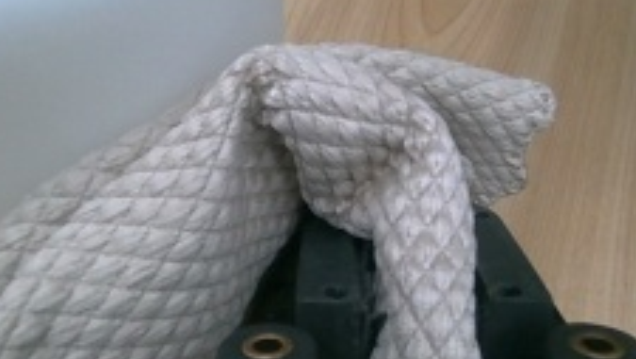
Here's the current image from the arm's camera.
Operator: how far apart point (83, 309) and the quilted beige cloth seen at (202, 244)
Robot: 1.7 centimetres.
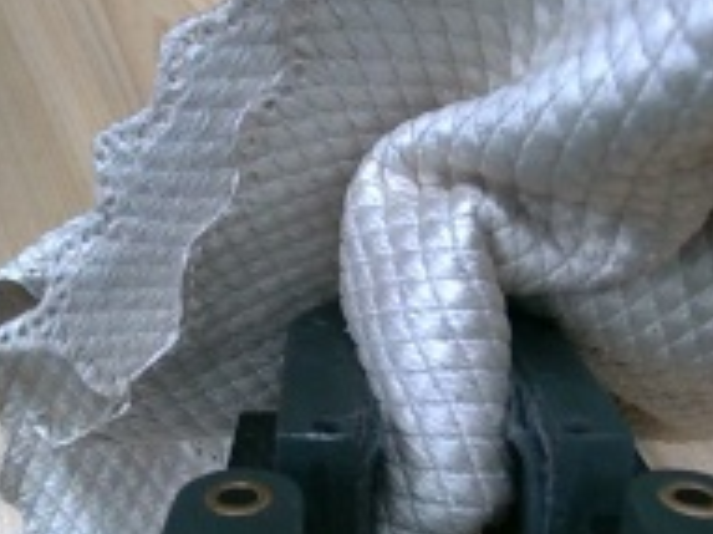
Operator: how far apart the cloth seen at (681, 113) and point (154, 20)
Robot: 19.8 centimetres.
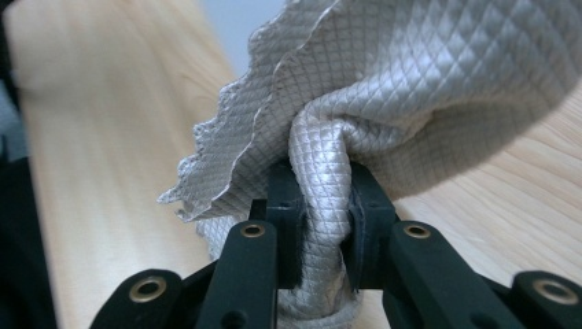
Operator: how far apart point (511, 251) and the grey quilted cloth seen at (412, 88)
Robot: 10.9 centimetres.
